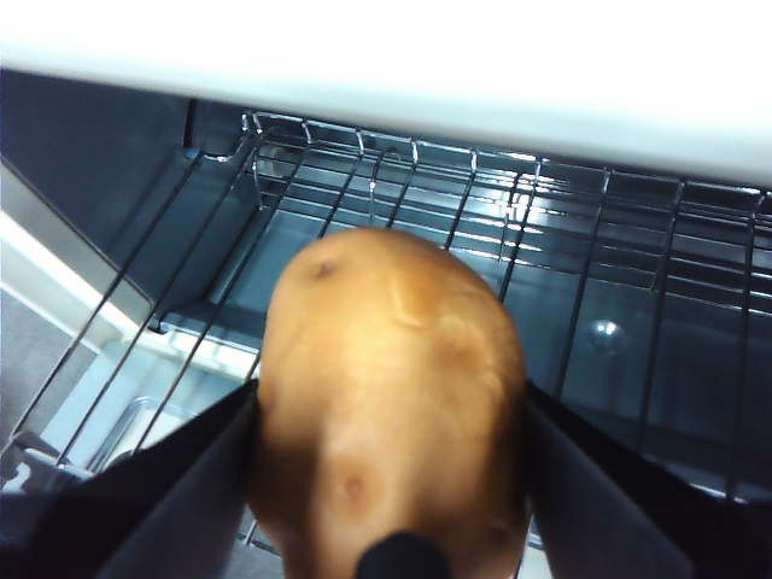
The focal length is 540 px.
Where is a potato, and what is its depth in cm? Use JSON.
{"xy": [392, 391], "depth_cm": 9.6}
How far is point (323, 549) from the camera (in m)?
0.093
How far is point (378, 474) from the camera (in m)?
0.092
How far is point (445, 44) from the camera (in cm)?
6.2
